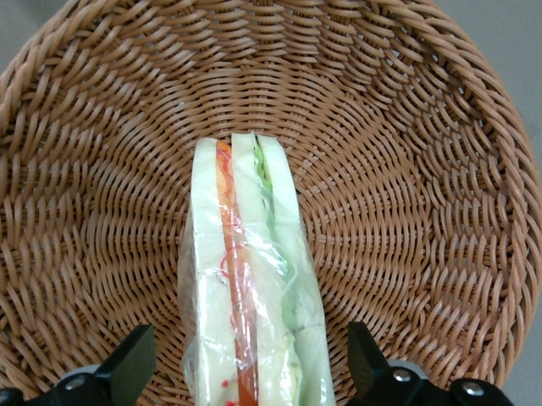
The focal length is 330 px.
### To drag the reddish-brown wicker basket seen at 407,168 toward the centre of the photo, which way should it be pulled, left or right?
left

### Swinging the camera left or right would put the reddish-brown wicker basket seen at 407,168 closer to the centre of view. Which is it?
right

